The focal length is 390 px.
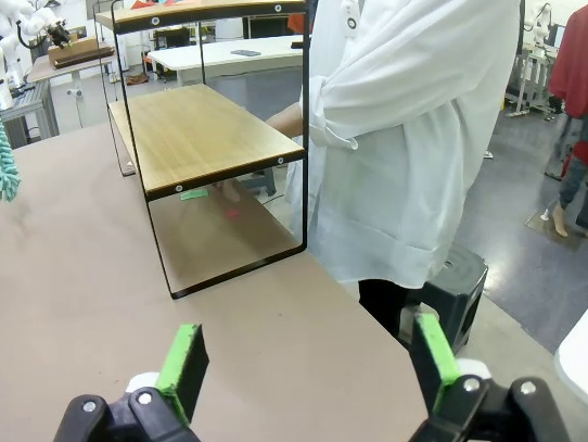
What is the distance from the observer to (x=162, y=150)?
49.0 cm

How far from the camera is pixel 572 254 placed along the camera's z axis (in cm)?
179.7

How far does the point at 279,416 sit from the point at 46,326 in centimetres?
33.1

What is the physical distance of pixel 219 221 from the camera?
2.096ft

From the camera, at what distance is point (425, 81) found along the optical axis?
0.414 meters

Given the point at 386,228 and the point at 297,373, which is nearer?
the point at 297,373

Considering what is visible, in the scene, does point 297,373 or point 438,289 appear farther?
point 438,289

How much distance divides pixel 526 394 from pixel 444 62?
0.404 meters

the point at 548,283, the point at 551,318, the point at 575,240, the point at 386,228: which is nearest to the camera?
the point at 386,228

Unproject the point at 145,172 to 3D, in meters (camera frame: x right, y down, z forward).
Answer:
(-0.175, -0.058, 0.438)

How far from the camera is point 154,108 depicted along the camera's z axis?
642mm

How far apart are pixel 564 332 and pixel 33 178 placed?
198.5 cm

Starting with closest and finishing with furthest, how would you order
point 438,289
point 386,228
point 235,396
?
1. point 235,396
2. point 386,228
3. point 438,289

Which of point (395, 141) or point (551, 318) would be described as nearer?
point (395, 141)

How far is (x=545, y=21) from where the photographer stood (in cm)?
327.5

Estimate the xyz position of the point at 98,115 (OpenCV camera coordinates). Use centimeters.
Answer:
(-176.2, -94.4, 312.7)

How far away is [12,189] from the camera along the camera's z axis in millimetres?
602

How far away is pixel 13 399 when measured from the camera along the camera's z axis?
339 mm

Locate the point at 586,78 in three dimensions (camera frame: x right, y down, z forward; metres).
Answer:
(1.460, -0.704, 1.465)

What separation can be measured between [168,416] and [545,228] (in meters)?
2.439

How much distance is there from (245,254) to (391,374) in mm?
274

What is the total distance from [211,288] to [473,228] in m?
1.859

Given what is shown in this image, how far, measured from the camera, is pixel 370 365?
409mm
